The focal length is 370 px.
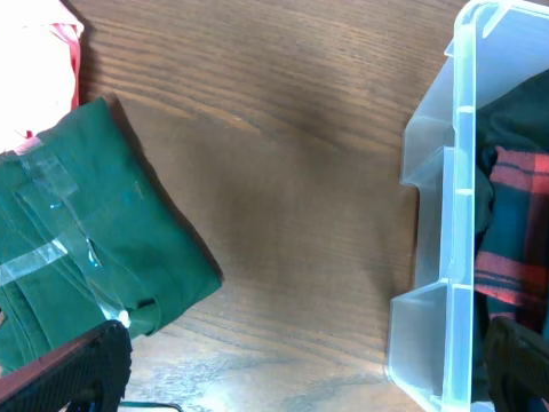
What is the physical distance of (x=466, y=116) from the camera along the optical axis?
0.197 meters

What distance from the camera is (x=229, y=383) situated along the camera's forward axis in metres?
0.282

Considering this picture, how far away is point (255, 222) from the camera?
0.315 meters

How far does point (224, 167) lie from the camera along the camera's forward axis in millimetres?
326

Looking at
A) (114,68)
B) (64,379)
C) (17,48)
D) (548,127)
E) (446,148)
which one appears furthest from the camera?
(114,68)

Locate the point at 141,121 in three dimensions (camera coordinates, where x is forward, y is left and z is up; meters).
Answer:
(0.331, 0.116, 0.073)

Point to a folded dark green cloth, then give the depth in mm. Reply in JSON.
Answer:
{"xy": [69, 242], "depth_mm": 255}

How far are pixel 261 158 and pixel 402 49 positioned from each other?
18.9cm

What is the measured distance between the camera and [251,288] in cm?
30.1

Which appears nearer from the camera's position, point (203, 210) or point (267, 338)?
point (267, 338)

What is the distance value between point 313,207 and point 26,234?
0.209m

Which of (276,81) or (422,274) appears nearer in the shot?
(422,274)

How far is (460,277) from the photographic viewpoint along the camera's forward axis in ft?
0.580

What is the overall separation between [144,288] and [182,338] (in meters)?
0.058

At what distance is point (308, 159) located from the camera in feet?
1.094

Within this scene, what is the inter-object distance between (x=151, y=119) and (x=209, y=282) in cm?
15.3

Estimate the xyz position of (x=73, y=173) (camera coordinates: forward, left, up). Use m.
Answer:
(0.268, 0.140, 0.023)

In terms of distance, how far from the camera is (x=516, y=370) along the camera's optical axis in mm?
78
